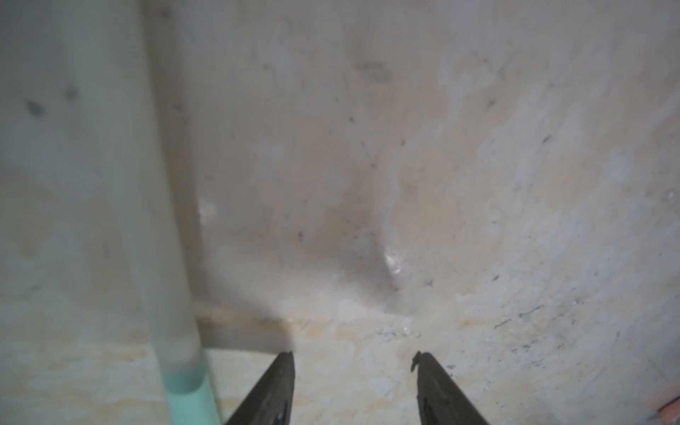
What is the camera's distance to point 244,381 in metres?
0.098

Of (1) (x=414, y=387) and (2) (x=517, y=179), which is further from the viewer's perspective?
(1) (x=414, y=387)

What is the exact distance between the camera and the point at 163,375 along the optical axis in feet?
0.275

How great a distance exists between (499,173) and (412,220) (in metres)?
0.032

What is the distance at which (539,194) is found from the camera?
86mm

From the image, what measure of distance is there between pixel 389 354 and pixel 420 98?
0.336 feet

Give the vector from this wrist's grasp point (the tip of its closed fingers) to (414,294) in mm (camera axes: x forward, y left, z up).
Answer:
(1, -27, 24)

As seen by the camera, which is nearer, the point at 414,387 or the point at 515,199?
the point at 515,199

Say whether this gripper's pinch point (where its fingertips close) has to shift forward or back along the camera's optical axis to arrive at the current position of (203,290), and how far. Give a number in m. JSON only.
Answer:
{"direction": "back", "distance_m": 0.023}

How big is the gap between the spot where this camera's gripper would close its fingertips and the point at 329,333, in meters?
0.013

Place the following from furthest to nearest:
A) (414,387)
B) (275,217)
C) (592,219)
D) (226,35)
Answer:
1. (414,387)
2. (592,219)
3. (275,217)
4. (226,35)

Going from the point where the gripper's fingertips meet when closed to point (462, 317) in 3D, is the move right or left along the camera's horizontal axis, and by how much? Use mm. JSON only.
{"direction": "right", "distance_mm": 54}

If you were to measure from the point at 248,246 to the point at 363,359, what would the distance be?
0.076m

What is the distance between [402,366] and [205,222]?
11.1 centimetres

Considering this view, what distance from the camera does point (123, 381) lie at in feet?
0.269

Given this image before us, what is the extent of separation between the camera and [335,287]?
0.276 ft

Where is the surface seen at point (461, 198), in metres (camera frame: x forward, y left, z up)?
(0.079, -0.038, 0.008)

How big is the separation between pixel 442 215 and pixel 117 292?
99 mm

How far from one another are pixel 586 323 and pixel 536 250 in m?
0.097

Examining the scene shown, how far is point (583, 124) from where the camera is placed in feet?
0.250

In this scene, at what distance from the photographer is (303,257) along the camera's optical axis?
0.075m

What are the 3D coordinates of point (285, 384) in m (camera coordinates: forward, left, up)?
(0.081, 0.021, -0.051)

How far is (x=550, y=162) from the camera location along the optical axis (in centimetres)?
8.0

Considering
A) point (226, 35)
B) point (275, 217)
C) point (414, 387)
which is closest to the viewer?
point (226, 35)

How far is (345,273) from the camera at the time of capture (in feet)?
0.269

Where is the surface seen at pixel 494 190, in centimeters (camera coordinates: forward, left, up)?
(8.0, -5.0, 1.1)

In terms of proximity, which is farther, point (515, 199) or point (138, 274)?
point (515, 199)
